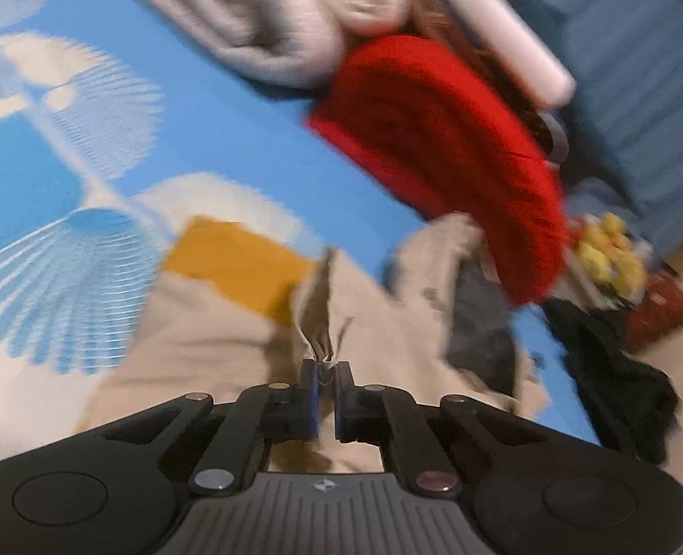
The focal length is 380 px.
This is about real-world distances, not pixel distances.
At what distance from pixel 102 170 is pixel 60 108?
0.094m

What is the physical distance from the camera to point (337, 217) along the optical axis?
47.7 centimetres

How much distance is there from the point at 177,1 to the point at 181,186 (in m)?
0.454

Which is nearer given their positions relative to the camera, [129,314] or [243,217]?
[129,314]

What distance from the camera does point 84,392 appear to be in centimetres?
17.0

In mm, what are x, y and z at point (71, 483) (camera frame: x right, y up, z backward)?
(-48, -37, -48)

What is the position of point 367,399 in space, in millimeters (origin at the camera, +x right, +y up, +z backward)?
(8, -36, -107)

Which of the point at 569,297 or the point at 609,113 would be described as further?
the point at 609,113

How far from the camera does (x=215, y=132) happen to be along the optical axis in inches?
15.93

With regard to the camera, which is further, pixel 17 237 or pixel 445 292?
pixel 445 292

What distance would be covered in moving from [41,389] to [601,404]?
1.100 meters

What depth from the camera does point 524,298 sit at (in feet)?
2.274

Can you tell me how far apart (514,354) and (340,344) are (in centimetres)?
31.0

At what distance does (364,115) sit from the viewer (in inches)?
22.69

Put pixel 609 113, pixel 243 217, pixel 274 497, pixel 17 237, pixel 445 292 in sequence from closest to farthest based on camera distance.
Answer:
pixel 274 497
pixel 17 237
pixel 243 217
pixel 445 292
pixel 609 113

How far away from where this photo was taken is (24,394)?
5.62 inches

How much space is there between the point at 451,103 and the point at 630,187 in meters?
0.512

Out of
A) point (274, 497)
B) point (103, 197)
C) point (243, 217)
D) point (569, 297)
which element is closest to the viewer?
point (274, 497)

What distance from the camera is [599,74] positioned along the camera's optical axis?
1.297 meters

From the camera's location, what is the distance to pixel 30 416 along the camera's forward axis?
139 millimetres

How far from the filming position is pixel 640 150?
1.409 metres

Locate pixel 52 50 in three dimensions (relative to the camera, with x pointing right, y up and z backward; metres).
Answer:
(-0.327, 0.261, -0.278)

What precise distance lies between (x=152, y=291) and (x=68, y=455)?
0.627ft
